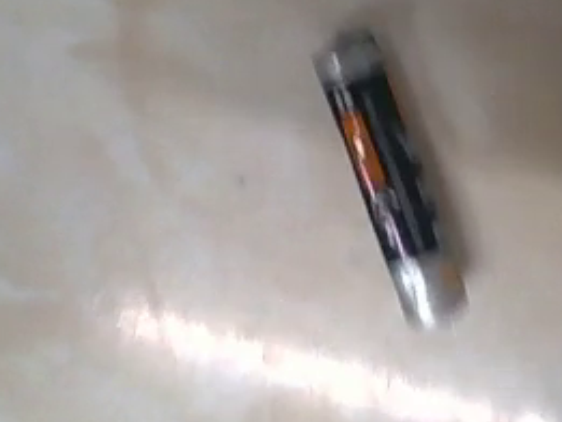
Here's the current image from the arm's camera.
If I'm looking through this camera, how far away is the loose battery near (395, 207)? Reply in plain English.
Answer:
Its depth is about 119mm.
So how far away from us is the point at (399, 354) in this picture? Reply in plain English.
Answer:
I'd say 138mm.
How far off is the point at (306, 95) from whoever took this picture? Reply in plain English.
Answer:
Its depth is about 126mm.
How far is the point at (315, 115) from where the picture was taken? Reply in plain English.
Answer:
Around 127mm.
